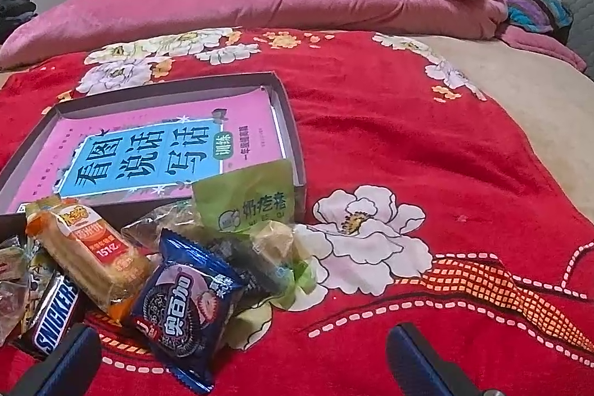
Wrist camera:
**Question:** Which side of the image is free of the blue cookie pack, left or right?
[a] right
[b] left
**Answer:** a

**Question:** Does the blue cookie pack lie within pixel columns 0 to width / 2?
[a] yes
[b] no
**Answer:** a

